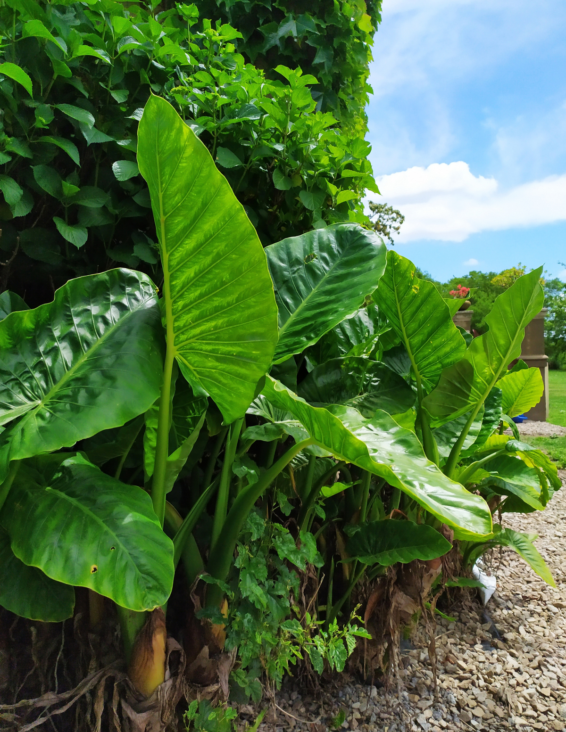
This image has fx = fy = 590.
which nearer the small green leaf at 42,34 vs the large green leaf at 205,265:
large green leaf
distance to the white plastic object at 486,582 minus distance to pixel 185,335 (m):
1.38
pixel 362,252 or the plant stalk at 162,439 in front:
plant stalk at 162,439
